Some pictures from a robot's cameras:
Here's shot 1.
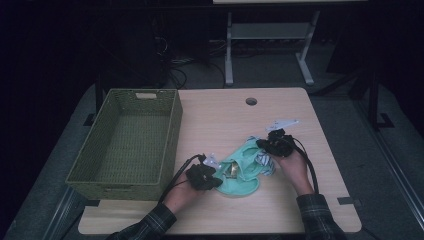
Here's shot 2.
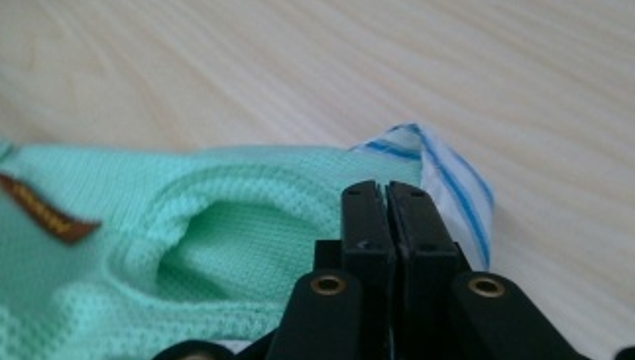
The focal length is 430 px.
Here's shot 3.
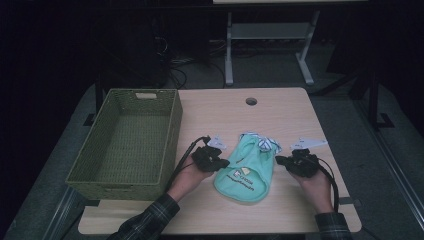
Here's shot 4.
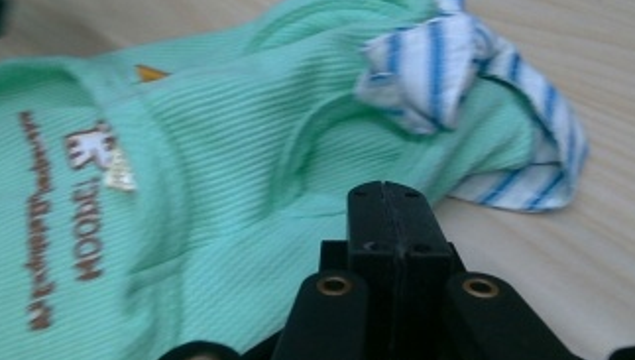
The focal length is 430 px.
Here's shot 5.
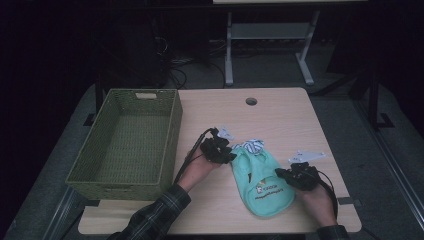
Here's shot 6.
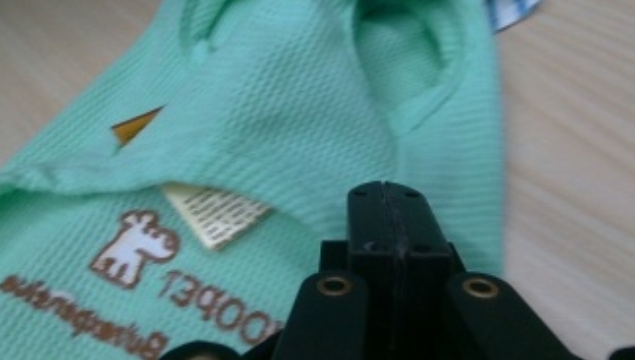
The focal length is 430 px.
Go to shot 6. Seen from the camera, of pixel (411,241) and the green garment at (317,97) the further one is the green garment at (317,97).
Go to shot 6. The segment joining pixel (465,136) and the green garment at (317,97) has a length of 5 cm.
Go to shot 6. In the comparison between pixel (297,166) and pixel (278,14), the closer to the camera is pixel (297,166).
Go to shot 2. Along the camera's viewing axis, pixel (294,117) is 19 cm out.
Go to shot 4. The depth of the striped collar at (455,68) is 13 cm.
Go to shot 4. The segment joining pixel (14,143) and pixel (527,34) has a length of 23 cm.
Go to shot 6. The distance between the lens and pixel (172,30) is 17 cm.
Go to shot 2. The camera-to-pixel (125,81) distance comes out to 21 cm.
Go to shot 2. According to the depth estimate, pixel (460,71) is 20 cm from the camera.
